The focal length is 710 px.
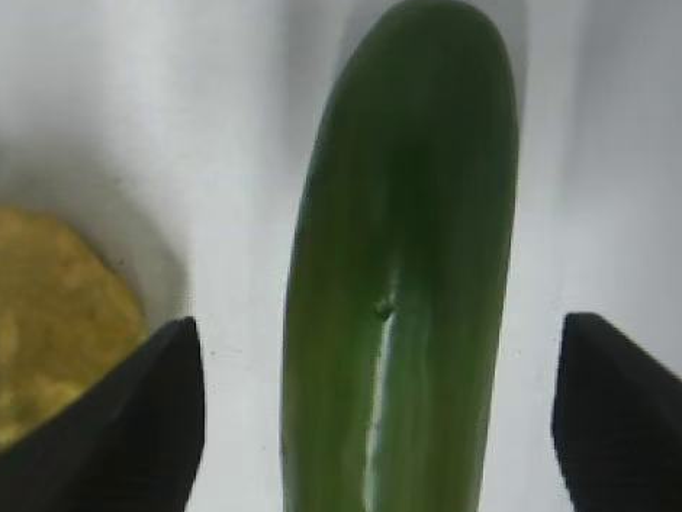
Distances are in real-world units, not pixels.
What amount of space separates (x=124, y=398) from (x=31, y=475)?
1.6 cm

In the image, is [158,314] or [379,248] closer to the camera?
[379,248]

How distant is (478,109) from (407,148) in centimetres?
1.7

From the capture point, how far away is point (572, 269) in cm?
16.9

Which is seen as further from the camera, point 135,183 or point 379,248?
point 135,183

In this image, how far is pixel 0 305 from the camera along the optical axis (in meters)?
0.147

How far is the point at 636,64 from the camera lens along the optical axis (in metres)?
0.151

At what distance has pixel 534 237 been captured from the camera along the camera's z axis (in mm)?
168

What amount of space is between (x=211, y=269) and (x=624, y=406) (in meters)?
0.120

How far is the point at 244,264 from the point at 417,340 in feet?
0.208

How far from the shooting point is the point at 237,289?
188 mm

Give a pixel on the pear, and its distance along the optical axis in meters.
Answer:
[5,318], 0.146 meters

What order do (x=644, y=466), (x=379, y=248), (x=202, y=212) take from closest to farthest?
(x=644, y=466), (x=379, y=248), (x=202, y=212)

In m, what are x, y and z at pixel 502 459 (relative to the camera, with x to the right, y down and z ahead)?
(0.043, 0.054, 0.191)

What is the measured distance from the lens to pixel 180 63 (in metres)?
0.170

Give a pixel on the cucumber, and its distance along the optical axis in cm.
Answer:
(405, 273), 13.4 cm

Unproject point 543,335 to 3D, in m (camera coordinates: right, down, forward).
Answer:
(0.051, 0.020, 0.177)

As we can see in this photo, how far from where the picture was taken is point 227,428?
8.04 inches

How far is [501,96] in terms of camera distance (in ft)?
0.462
